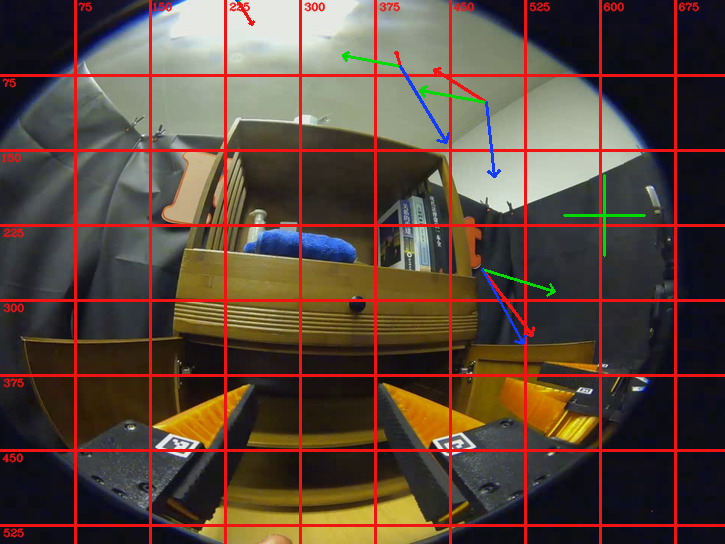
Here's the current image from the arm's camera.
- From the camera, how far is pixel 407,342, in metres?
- 0.382 m
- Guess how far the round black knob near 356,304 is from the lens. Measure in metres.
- 0.360 m
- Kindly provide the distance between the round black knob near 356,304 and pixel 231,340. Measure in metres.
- 0.200 m
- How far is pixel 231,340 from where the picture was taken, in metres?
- 0.306 m
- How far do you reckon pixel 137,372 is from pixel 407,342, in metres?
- 0.392 m
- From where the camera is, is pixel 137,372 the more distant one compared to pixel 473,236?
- no
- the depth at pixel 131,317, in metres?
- 0.426 m
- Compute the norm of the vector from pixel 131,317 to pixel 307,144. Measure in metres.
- 0.760 m
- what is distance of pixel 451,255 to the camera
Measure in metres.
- 0.620 m
